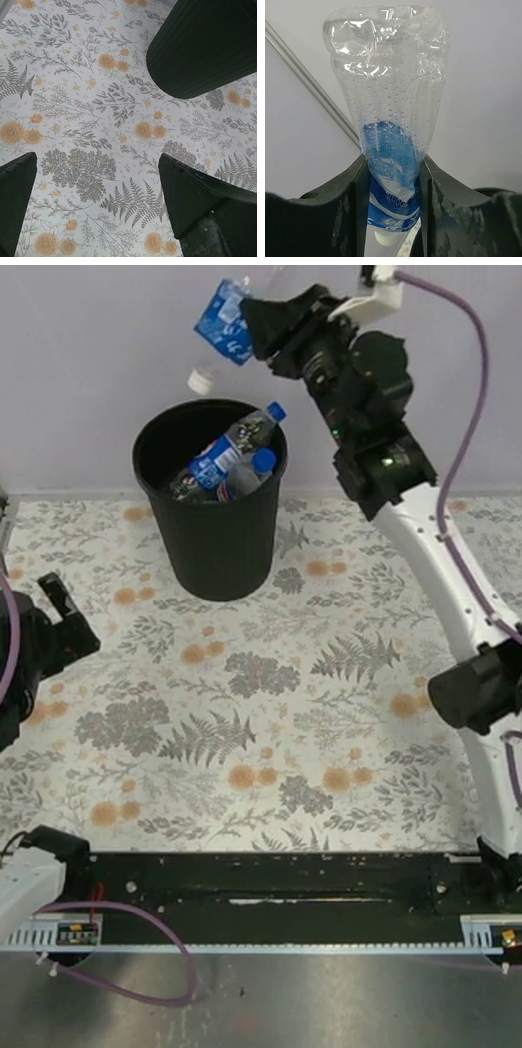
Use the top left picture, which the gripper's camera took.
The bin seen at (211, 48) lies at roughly 33 cm from the camera.
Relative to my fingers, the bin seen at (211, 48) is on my right.
